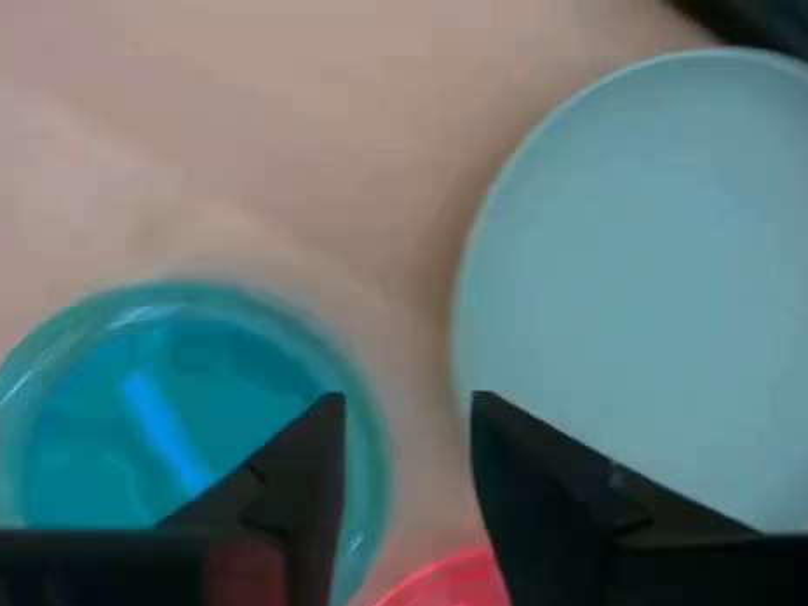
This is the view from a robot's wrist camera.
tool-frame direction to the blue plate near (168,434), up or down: down
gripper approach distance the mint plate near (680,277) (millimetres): 142
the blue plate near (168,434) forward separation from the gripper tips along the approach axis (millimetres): 93
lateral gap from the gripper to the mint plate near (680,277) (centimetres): right 13.4
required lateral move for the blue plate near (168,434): left
